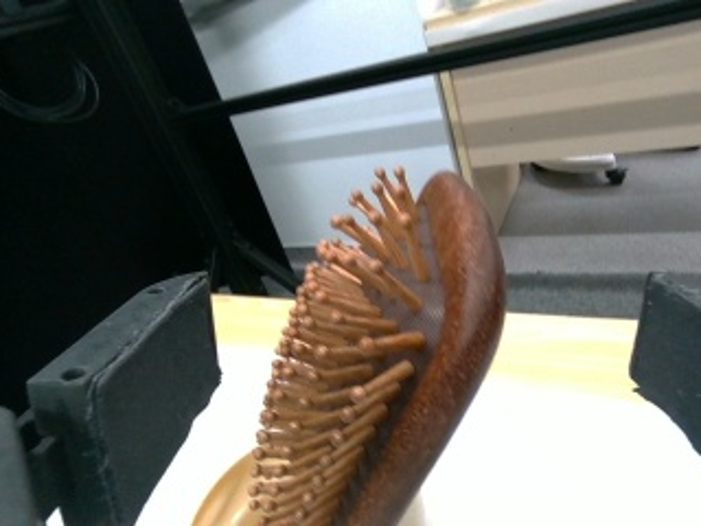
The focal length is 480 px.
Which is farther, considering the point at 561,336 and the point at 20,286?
the point at 20,286

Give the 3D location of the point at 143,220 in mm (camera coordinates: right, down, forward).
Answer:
(-602, -125, 1424)

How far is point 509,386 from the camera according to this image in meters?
0.32

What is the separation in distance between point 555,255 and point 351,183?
678 millimetres

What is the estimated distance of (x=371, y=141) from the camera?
4.683 ft

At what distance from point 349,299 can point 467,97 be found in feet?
4.22

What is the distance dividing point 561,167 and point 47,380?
6.156 feet

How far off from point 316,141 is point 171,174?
1.450 feet

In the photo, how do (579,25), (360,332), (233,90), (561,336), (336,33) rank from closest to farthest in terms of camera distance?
1. (360,332)
2. (561,336)
3. (579,25)
4. (336,33)
5. (233,90)

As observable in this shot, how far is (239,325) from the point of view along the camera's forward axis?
519mm

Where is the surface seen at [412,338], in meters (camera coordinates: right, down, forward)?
(0.013, 0.015, 0.096)

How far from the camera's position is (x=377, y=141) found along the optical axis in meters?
1.42

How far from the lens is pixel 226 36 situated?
141.9 centimetres

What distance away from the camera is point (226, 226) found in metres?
1.48

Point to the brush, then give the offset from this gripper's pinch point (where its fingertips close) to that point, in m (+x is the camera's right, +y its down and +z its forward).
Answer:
(410, 362), offset (-0.003, 0.012, -0.014)

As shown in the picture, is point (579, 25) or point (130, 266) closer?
point (579, 25)

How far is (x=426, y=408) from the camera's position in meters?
0.09

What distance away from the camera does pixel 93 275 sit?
4.350ft
